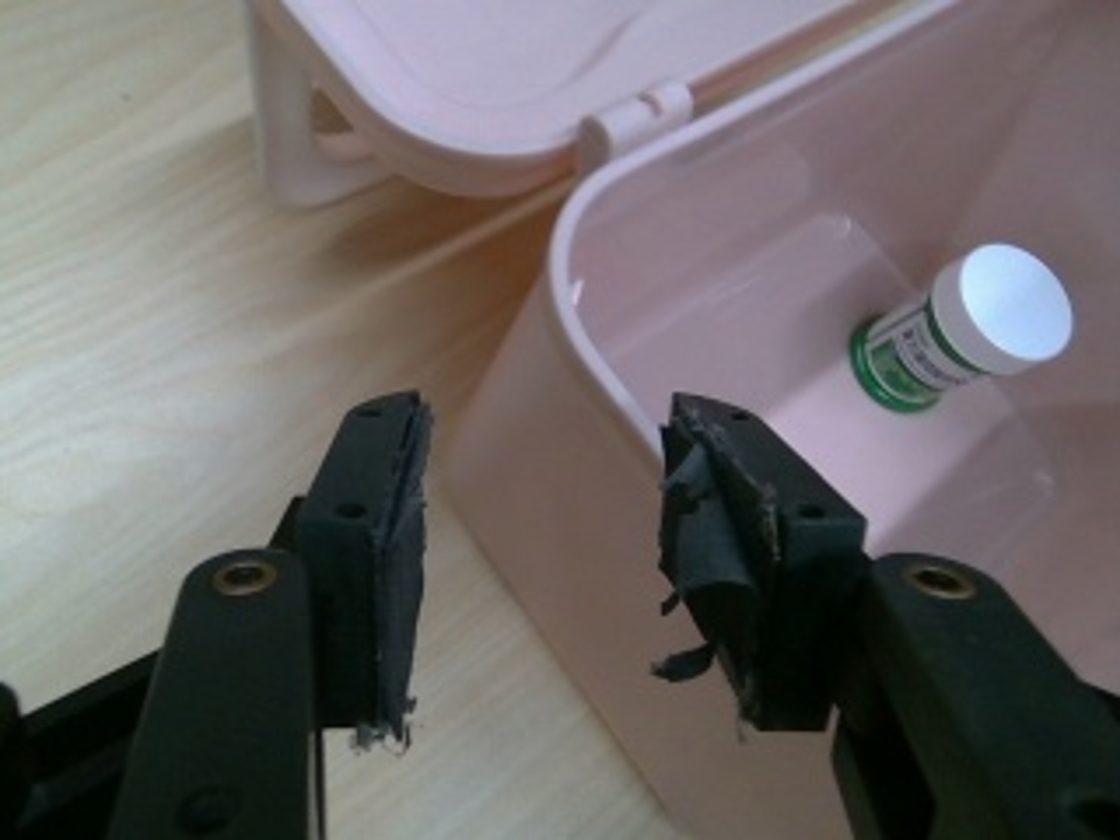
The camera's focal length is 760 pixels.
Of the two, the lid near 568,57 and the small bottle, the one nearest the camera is the lid.
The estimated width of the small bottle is 3.3 cm.
